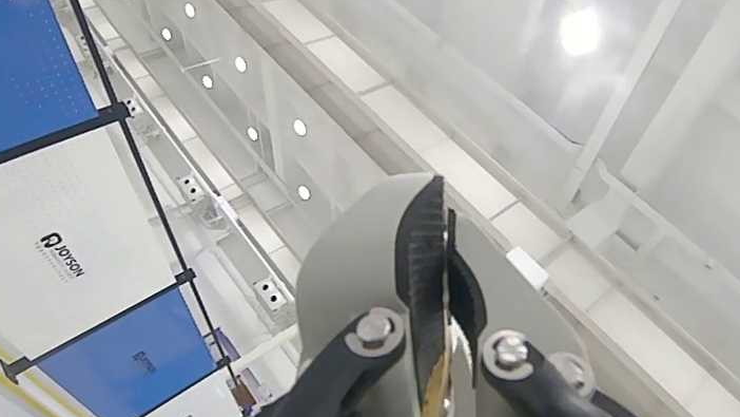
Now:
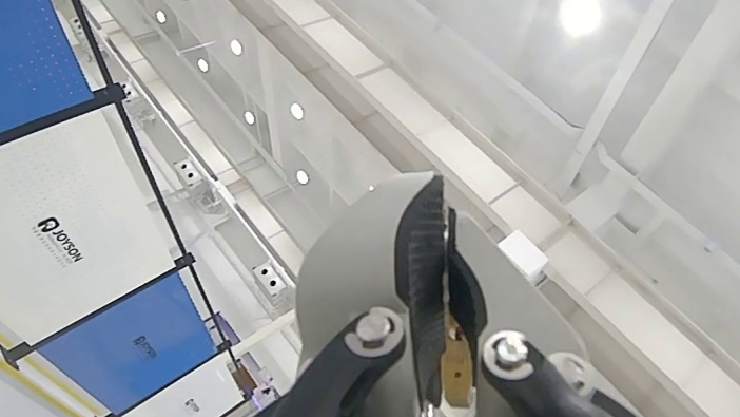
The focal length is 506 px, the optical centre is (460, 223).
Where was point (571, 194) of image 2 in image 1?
[572, 211]
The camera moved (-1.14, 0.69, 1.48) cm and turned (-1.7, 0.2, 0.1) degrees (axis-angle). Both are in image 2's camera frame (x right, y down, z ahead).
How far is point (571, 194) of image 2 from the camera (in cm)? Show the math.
Same point in image 1: (572, 211)
Lens distortion: small
Without the rotation = (572, 211) rotated by (1.7, -0.2, -0.1) degrees = (570, 196)
Parallax in y = 196 - 194 = 2 px, too small to triangulate
Depth ≈ 477.9 cm
